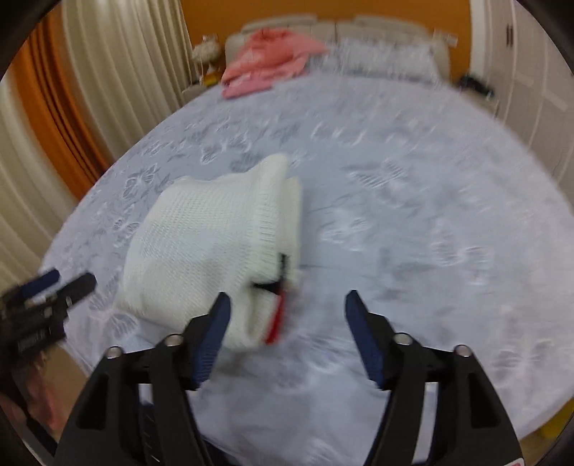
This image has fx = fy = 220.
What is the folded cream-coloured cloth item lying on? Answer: It is lying on a bed with a pale patterned cover.
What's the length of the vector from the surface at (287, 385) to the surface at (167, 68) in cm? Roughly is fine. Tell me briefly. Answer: 228 centimeters
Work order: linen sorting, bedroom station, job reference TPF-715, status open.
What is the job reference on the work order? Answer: TPF-715
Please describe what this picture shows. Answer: A folded cream cloth item lies on a bed with a pale patterned cover, with black gripper fingers in the foreground and a reddish-pink cloth near the far end.
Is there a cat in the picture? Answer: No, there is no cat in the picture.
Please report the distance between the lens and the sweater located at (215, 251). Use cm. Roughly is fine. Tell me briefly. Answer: Somewhere near 24 centimeters.
